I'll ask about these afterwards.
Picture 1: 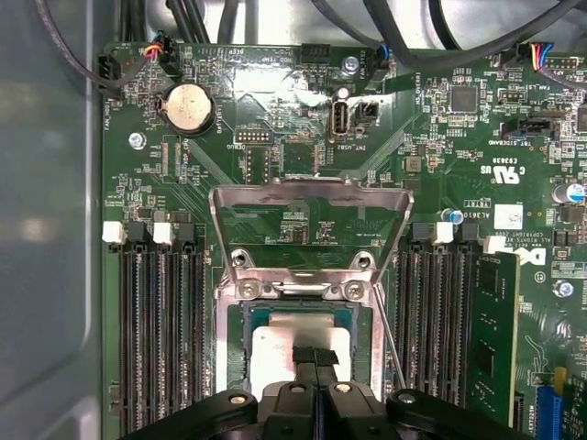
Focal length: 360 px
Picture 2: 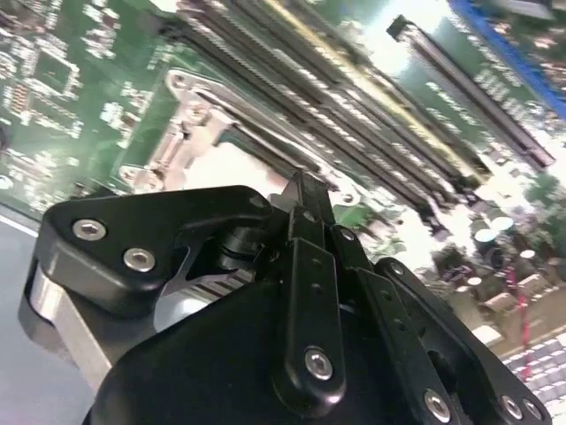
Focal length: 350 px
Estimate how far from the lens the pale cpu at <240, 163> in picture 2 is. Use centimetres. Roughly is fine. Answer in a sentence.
It's roughly 16 centimetres from the lens.
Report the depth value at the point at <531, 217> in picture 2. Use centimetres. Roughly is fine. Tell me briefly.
Looks like 18 centimetres.
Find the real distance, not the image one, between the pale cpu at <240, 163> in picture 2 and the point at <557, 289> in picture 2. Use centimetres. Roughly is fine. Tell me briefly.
~18 centimetres
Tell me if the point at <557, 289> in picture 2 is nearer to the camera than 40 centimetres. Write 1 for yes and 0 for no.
1
